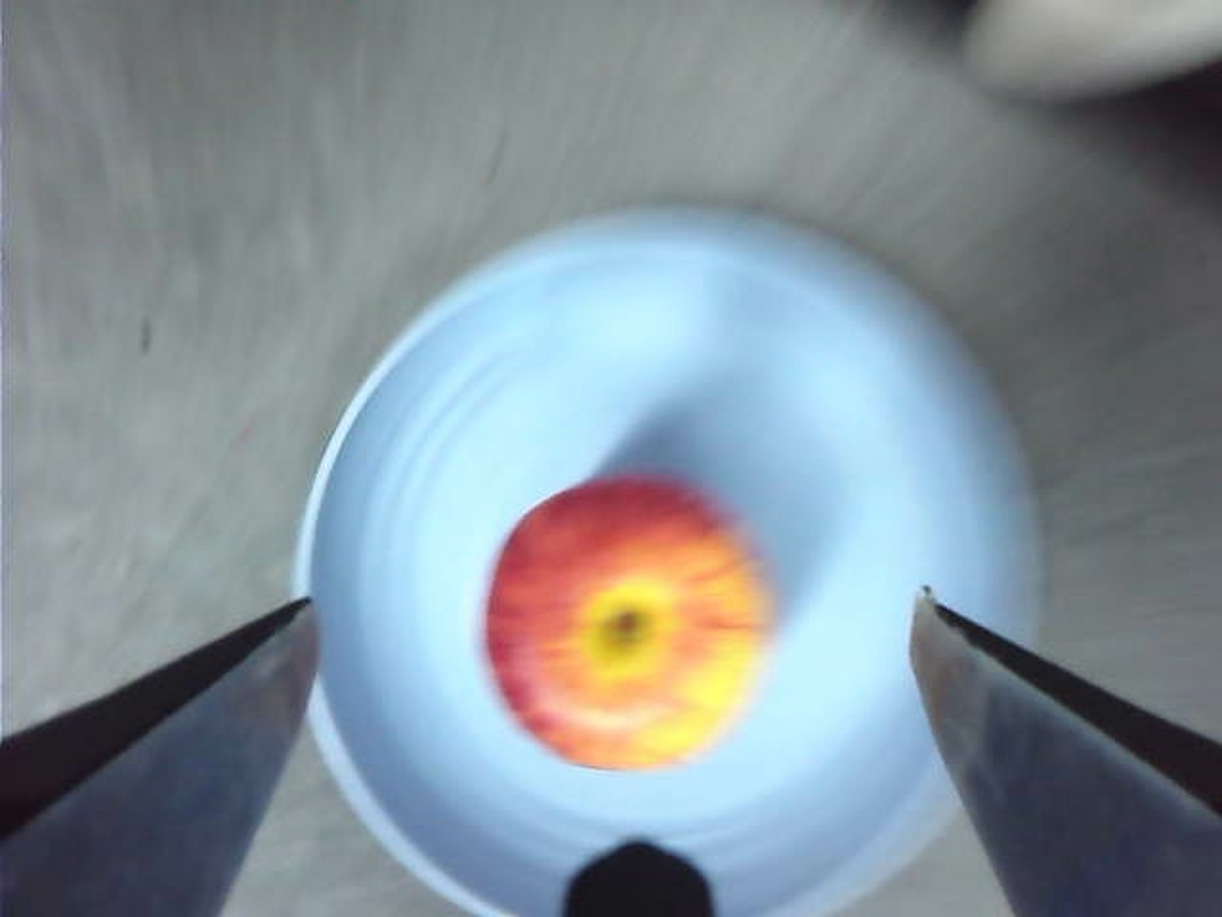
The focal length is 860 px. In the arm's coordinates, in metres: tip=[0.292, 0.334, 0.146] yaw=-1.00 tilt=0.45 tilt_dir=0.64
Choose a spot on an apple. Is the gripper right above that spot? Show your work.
Apple: pixel (629, 623)
Going straight down, the gripper lands at: (632, 590)
Offset right in the image ≈ -0.001 m
Offset up in the image ≈ -0.008 m
Image right, in the arm's axes = (cos(yaw), sin(yaw)) = (cos(-1.00), sin(-1.00)) = (0.540, -0.841)
Image up, in the arm's axes = (-sin(yaw), cos(yaw)) = (0.841, 0.540)
Move = offset right × image right + offset up × image up = -0.001 × (0.540, -0.841) + (-0.008) × (0.841, 0.540) = (-0.007, -0.003) m
New position = tip + move = (0.292, 0.334) + (-0.007, -0.003) = (0.285, 0.331) m
Length of the move = √((-0.007)² + (-0.003)²) = 0.008 m
Lined up (within 0.02 m)? 0.008 < 0.02, so yes
